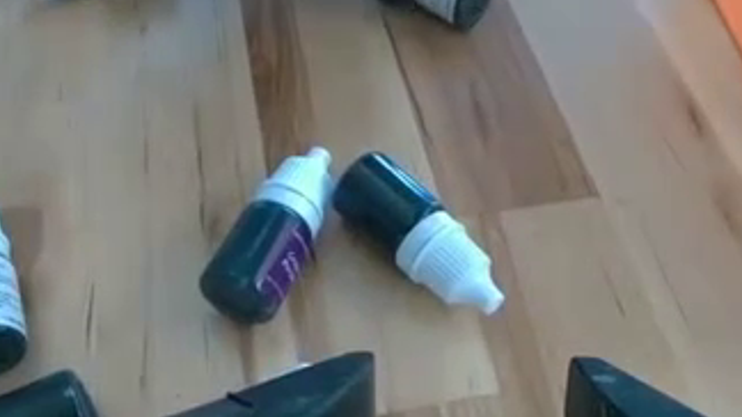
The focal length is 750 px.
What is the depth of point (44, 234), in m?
0.18
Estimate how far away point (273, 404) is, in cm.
8.3
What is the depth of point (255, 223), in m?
0.17
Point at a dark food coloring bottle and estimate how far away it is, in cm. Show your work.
Position in the image: (266, 253)
Edges: (244, 212), (313, 257)
Size in pixels = sqrt((313 - 244)**2 + (257 - 212)**2) = 82 px
Real size ~ 1.9 cm
Distance = focal length * real size / size in pixels = 750 * 1.9 / 82 = 17.4 cm
